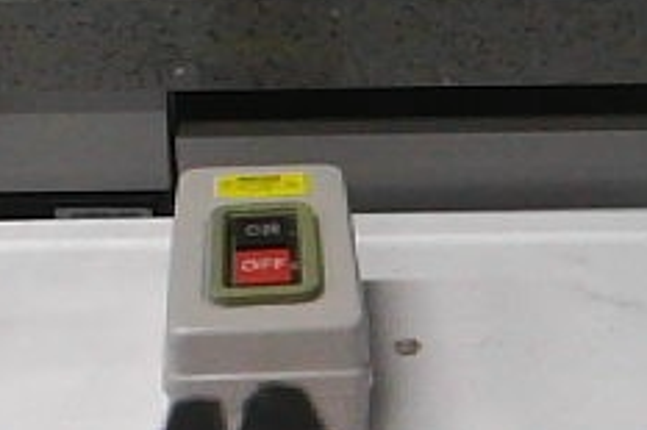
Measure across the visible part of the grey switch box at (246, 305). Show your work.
True span ≈ 5.7 cm
Edges: (168, 301), (368, 313)
Span in pixels = √((368 − 168)² + (313 − 301)²) = 200 px
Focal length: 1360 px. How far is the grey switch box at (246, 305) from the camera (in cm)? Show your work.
Distance = focal length × true span / span in pixels = 1360 × 5.7 / 200 = 38.8 cm
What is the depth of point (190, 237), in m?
0.425
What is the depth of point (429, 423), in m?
0.416
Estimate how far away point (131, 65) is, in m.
0.503
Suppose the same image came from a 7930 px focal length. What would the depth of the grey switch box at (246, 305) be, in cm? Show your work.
Distance = focal length × true span / span in pixels = 7930 × 5.7 / 200 = 226.0 cm
